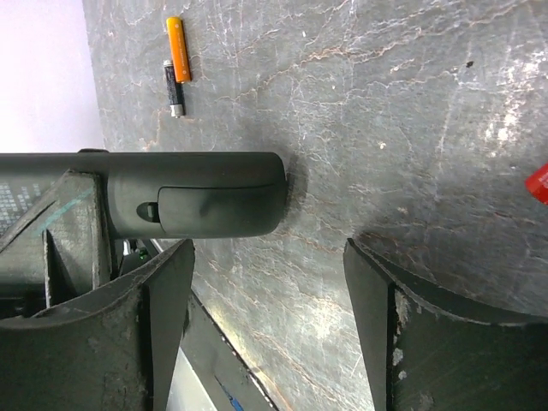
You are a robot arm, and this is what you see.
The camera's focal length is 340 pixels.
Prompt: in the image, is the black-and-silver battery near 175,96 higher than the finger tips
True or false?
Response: true

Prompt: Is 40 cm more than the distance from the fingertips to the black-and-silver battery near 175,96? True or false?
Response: true

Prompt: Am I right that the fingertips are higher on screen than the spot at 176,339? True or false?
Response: true

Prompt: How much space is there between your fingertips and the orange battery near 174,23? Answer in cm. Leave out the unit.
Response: 17.8

